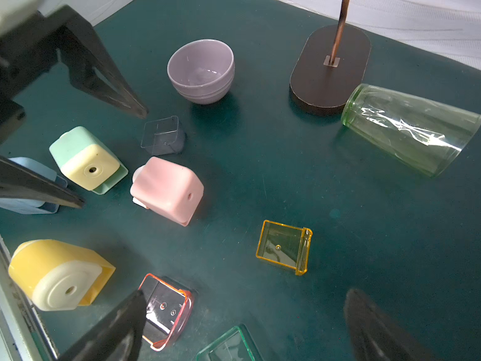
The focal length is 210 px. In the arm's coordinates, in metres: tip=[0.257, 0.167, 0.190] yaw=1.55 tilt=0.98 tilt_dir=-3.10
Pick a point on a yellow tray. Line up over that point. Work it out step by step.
Yellow tray: pixel (284, 247)
Spot straight below the gripper: (254, 306)
Offset right in the picture ≈ 0.041 m
Offset up in the picture ≈ 0.064 m
Picture right, in the arm's axes = (cos(yaw), sin(yaw)) = (cos(1.55), sin(1.55)) = (0.021, 1.000)
Picture up, in the arm's axes = (-sin(yaw), cos(yaw)) = (-1.000, 0.021)
Move = offset right × picture right + offset up × picture up = 0.041 × (0.021, 1.000) + 0.064 × (-1.000, 0.021) = (-0.063, 0.042) m
Target = tip + move = (0.257, 0.167) + (-0.063, 0.042) = (0.194, 0.209) m
Distance to move = √((-0.063)² + 0.042²) = 0.076 m
Lined up before the move (within 0.02 m)? 0.076 ≥ 0.02, so no
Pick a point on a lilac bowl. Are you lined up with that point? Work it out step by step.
Lilac bowl: pixel (200, 71)
Spot straight below the gripper: (254, 306)
Offset right in the picture ≈ -0.095 m
Offset up in the picture ≈ 0.369 m
Picture right, in the arm's axes = (cos(yaw), sin(yaw)) = (cos(1.55), sin(1.55)) = (0.021, 1.000)
Picture up, in the arm's axes = (-sin(yaw), cos(yaw)) = (-1.000, 0.021)
Move = offset right × picture right + offset up × picture up = -0.095 × (0.021, 1.000) + 0.369 × (-1.000, 0.021) = (-0.371, -0.087) m
Target = tip + move = (0.257, 0.167) + (-0.371, -0.087) = (-0.114, 0.080) m
Distance to move = √((-0.371)² + (-0.087)²) = 0.381 m
Lined up (within 0.02 m)? 0.381 ≥ 0.02, so no
